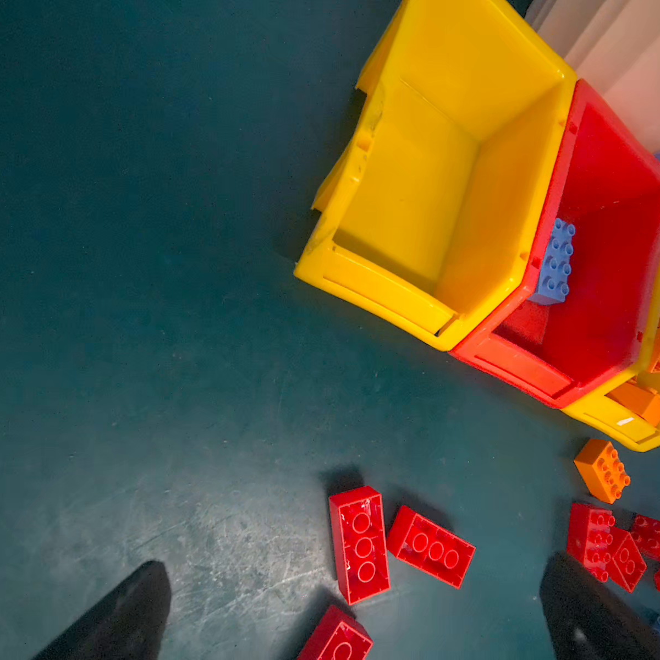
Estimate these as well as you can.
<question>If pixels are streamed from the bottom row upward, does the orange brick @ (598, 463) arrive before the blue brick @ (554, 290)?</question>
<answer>yes</answer>
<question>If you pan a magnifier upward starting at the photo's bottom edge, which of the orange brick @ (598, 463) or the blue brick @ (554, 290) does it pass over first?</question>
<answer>the orange brick</answer>
